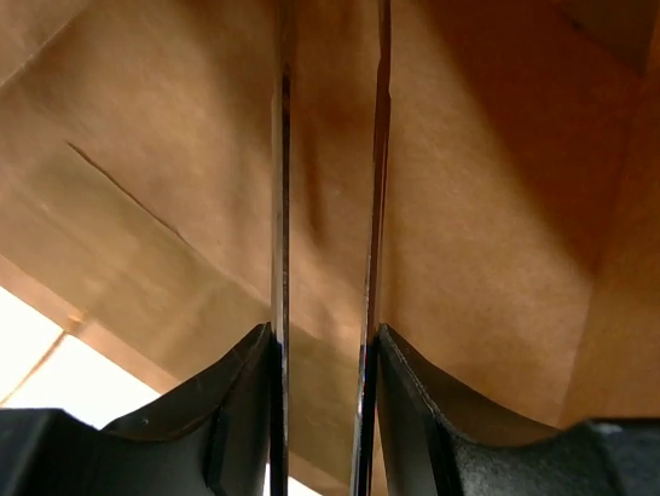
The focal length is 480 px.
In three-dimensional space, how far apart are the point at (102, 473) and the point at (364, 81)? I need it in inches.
About 6.6 in.

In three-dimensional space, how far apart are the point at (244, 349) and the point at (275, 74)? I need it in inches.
About 4.2 in.

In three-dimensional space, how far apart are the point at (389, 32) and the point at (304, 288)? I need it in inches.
About 4.1 in.

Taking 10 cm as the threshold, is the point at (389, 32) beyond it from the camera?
Yes.

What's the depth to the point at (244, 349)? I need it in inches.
About 4.7 in.

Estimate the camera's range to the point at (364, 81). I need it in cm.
About 18.3 cm.

